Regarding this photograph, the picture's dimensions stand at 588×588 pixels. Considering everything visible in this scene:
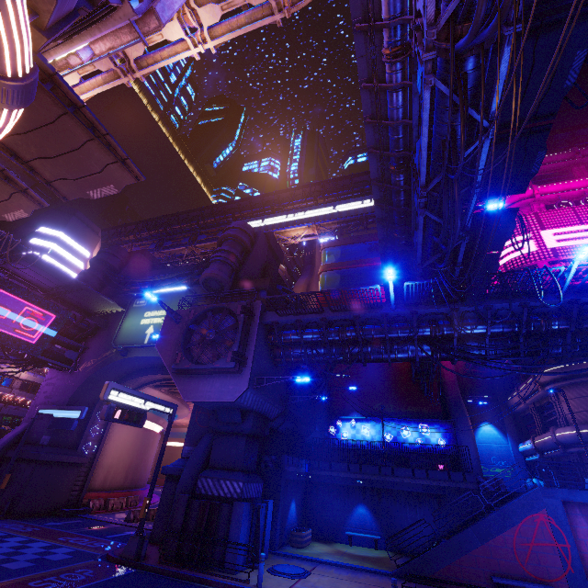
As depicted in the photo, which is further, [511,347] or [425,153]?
[511,347]

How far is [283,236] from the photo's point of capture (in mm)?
51188

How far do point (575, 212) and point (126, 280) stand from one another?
43.8 m

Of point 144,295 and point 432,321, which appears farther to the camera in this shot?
point 144,295

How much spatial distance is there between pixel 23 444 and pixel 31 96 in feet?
105

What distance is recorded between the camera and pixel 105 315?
97.8 ft

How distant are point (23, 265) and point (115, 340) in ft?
29.9

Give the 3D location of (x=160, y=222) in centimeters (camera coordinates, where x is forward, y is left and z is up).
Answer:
(6134, 2789, 1486)

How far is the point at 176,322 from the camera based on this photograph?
19688 mm

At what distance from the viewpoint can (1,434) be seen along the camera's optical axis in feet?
125

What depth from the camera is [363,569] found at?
15938 mm

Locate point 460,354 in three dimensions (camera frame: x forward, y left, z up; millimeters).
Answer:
(15469, -8774, -3166)

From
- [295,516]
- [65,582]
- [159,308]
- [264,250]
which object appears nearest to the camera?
[65,582]

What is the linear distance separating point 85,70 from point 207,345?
59.7 feet

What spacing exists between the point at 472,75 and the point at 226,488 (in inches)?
807

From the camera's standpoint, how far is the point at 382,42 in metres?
11.4

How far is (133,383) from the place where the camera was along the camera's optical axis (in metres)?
29.7

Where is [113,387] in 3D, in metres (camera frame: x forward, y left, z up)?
(14.39, 8.84, -4.56)

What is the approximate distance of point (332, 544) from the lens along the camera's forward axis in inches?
838

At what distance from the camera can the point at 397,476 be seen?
22906 millimetres

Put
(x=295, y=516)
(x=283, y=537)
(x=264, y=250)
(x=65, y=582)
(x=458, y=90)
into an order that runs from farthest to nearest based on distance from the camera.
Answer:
(x=264, y=250)
(x=295, y=516)
(x=283, y=537)
(x=65, y=582)
(x=458, y=90)

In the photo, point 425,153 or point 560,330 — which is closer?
point 425,153

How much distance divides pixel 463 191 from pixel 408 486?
70.8 feet
